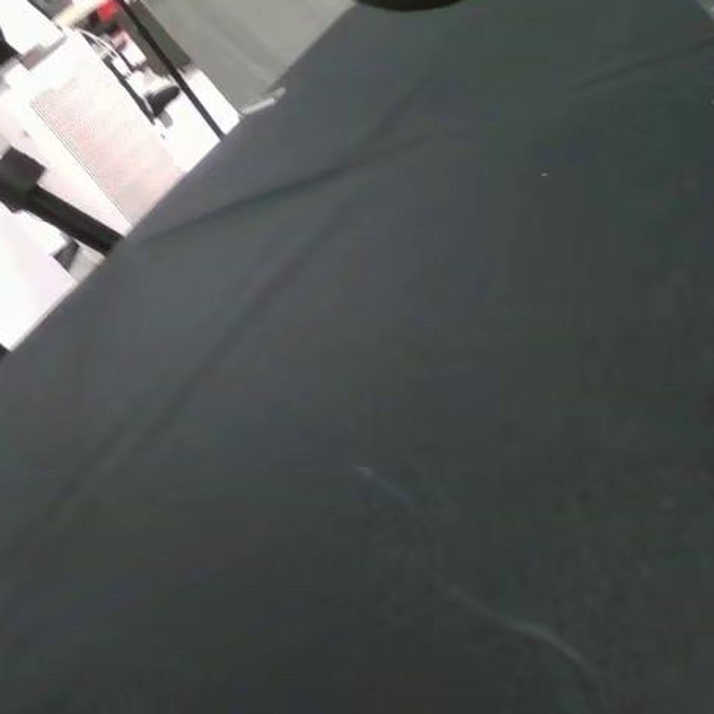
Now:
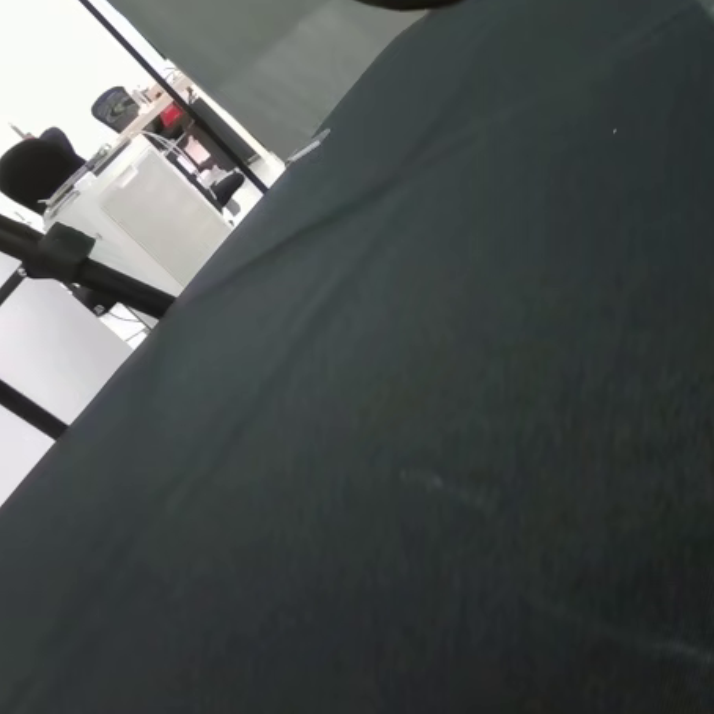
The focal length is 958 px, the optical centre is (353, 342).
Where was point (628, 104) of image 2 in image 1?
[562, 148]
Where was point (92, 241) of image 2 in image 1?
[41, 169]
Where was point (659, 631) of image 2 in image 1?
[526, 617]
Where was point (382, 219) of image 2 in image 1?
[333, 204]
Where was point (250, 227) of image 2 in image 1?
[201, 178]
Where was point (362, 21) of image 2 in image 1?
out of view
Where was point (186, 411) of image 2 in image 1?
[134, 359]
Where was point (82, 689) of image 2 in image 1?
[36, 607]
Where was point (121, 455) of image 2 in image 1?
[67, 391]
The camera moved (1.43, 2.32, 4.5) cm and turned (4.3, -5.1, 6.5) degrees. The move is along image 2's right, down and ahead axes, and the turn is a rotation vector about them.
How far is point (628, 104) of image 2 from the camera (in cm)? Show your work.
In image 1: (562, 148)
Lens distortion: small
Without the rotation = (562, 148) rotated by (-4.3, 5.1, -6.5) degrees = (630, 191)
Disparity in y = 191 - 104 = 87 px
Pixels from centre = 191 - 342 = -151 px
Depth = (focal length * move down - pixels from centre * move ahead) / disparity = (958 * 2.32 - (-151) * 4.5) / 87 = (2222.56 - (-679.5)) / 87 = 2902.06 / 87 = 33.4 cm
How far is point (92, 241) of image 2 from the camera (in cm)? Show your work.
In image 1: (41, 169)
Lens distortion: small
Without the rotation = (41, 169) rotated by (-4.3, 5.1, -6.5) degrees = (122, 276)
Disparity in y = 276 - 241 = 35 px
Pixels from centre = 276 - 342 = -66 px
Depth = (focal length * move down - pixels from centre * move ahead) / disparity = (958 * 2.32 - (-66) * 4.5) / 35 = (2222.56 - (-297)) / 35 = 2519.56 / 35 = 72.0 cm
